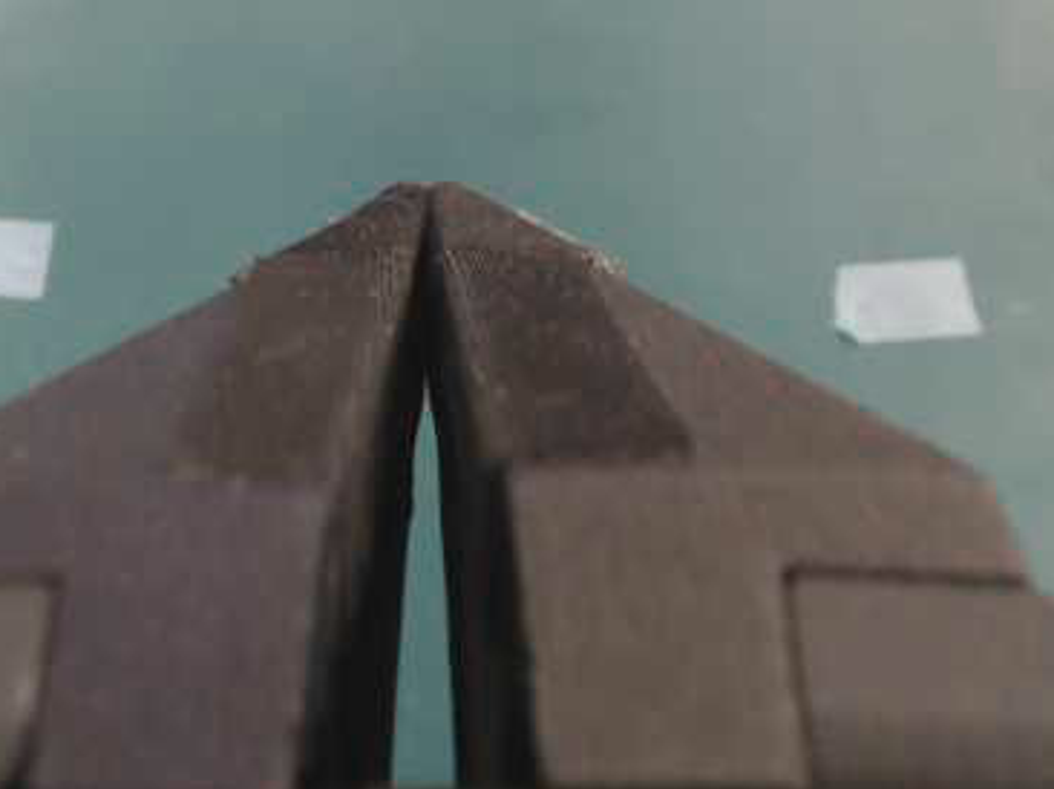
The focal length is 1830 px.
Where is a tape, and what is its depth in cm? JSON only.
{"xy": [920, 298], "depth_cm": 33.1}
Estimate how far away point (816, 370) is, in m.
0.32
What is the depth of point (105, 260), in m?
0.32
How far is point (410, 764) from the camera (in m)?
0.26
